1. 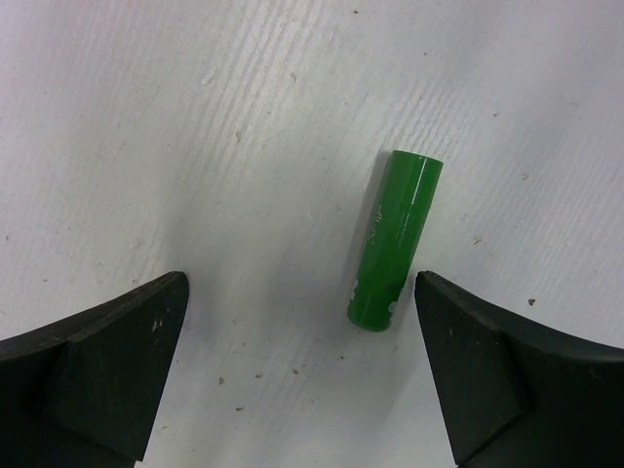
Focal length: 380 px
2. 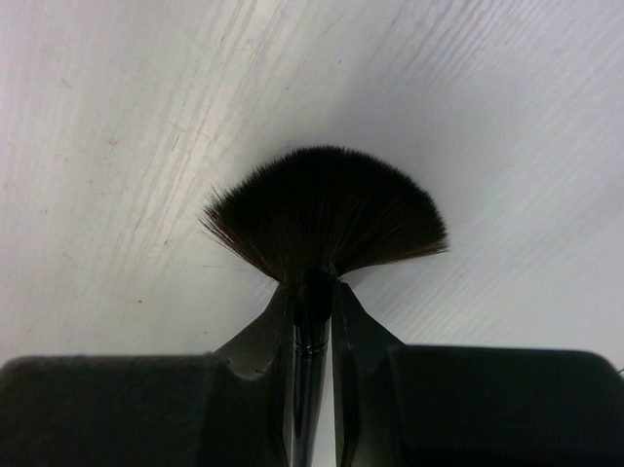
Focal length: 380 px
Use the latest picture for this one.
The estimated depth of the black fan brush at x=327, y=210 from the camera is 12.4 centimeters.
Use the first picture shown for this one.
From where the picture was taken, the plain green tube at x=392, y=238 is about 13.5 centimeters away.
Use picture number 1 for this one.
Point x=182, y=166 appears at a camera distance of 14.2 centimeters.
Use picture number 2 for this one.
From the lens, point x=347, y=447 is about 6.9 centimeters away.
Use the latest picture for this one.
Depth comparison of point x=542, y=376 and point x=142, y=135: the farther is point x=142, y=135.
